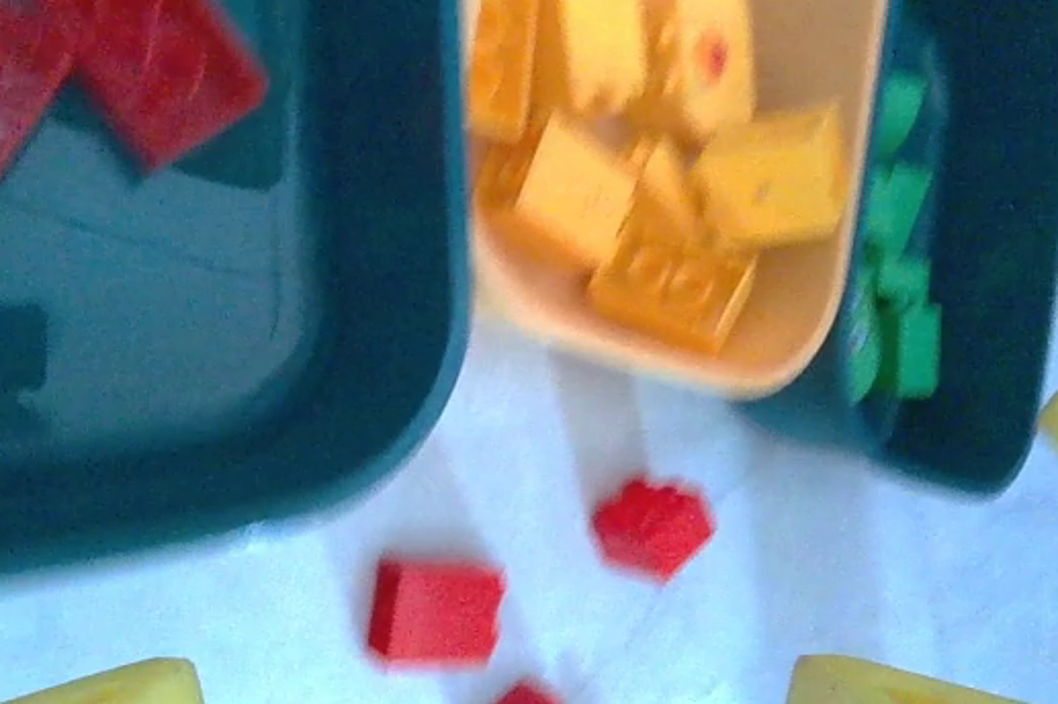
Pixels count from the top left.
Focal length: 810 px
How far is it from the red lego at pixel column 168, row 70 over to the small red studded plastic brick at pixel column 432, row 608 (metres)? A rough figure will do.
Measured point to point, the red lego at pixel column 168, row 70 and the small red studded plastic brick at pixel column 432, row 608 are 0.17 metres apart.

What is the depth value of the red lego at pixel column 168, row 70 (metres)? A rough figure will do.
The z-distance from the camera to the red lego at pixel column 168, row 70 is 0.20 metres.

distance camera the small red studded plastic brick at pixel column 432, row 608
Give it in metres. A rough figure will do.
Seen from the camera, the small red studded plastic brick at pixel column 432, row 608 lies at a depth of 0.25 metres.

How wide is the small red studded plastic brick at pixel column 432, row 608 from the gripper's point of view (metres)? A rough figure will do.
The small red studded plastic brick at pixel column 432, row 608 is approximately 0.04 metres in width.

